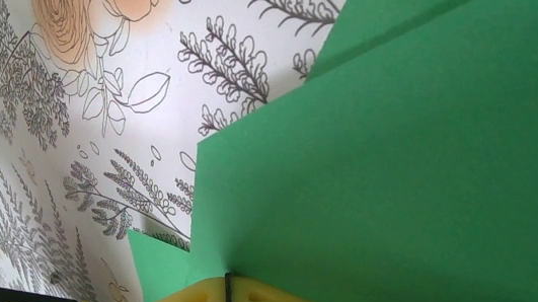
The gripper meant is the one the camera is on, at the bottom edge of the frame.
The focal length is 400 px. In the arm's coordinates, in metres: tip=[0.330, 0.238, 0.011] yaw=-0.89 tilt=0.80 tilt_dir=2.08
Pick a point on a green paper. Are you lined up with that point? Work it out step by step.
Green paper: at (379, 194)
Where the gripper would land if lowered straight down: (233, 292)
Offset right in the image ~ 0.032 m
Offset up in the image ~ 0.037 m
Image right, in the arm's axes = (cos(yaw), sin(yaw)) = (cos(-0.89), sin(-0.89)) = (0.629, -0.777)
Image up, in the arm's axes = (-sin(yaw), cos(yaw)) = (0.777, 0.629)
Move = offset right * image right + offset up * image up = 0.032 * (0.629, -0.777) + 0.037 * (0.777, 0.629) = (0.049, -0.002) m
Goal = tip + move = (0.330, 0.238) + (0.049, -0.002) = (0.379, 0.236) m
Length of the move = sqrt(0.049**2 + (-0.002)**2) = 0.049 m
Lined up (within 0.02 m)? 0.049 >= 0.02, so no
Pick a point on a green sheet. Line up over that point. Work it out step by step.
Green sheet: at (161, 262)
Where the gripper would land if lowered straight down: (233, 292)
Offset right in the image ~ -0.029 m
Offset up in the image ~ -0.005 m (measured in the arm's xy plane; from this camera angle, the point appears above the landing spot)
Image right, in the arm's axes = (cos(yaw), sin(yaw)) = (cos(-0.89), sin(-0.89)) = (0.629, -0.777)
Image up, in the arm's axes = (-sin(yaw), cos(yaw)) = (0.777, 0.629)
Move = offset right * image right + offset up * image up = -0.029 * (0.629, -0.777) + (-0.005) * (0.777, 0.629) = (-0.022, 0.019) m
Goal = tip + move = (0.330, 0.238) + (-0.022, 0.019) = (0.308, 0.257) m
Length of the move = sqrt((-0.022)**2 + 0.019**2) = 0.029 m
Lined up already (within 0.02 m)? 0.029 >= 0.02, so no
